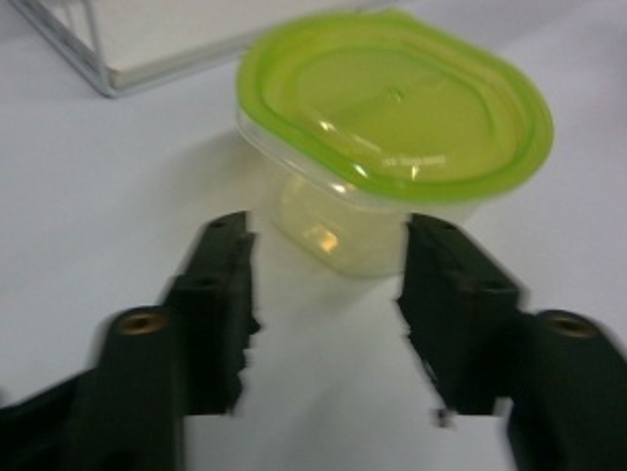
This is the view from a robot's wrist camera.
- Give me the range from the camera to the spot at (135,257). In millimetres, please.
- The camera is 162 mm from the spot at (135,257).
- Tell me how far into the scene the lime-green lid at (392,129) sits, measured from the camera. In millimetres, please.
- About 141 mm from the camera.
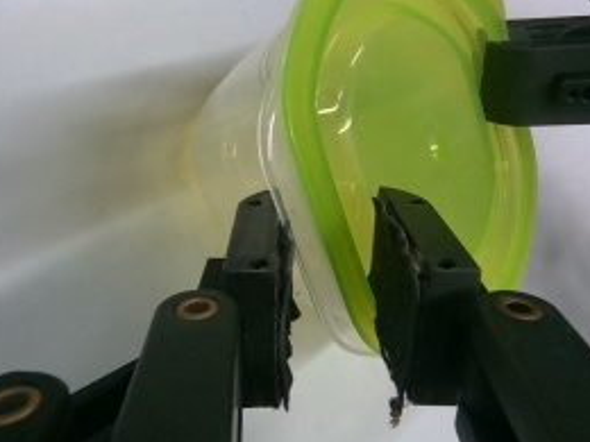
- Give me the range from the camera to the spot at (418,57). In millimetres, please.
- The camera is 131 mm from the spot at (418,57).
- Tell me how far into the scene the lime-green lid at (405,137) sits, measured from the camera. In millimetres, please.
- About 130 mm from the camera.
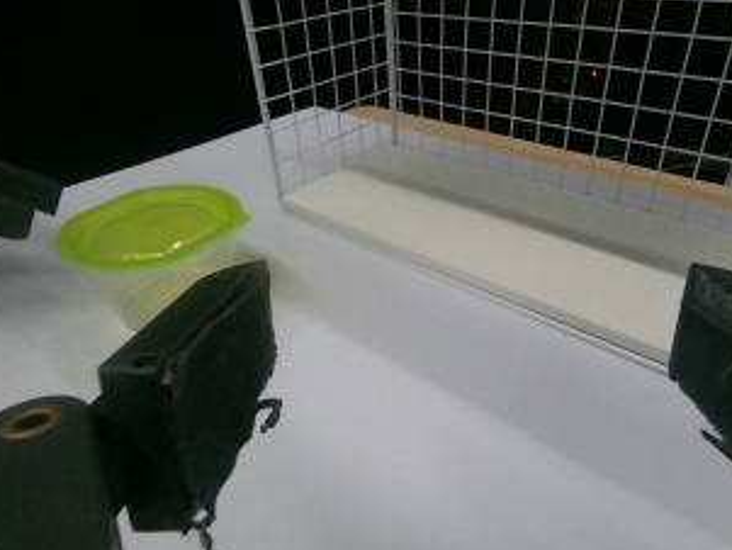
- Give me the range from the camera to the lime-green lid at (154,237). In millimetres, please.
- The camera is 331 mm from the lime-green lid at (154,237).
- Tell me how far into the scene the spot at (30,507) sits, measured from the camera. In millimetres, please.
- About 52 mm from the camera.
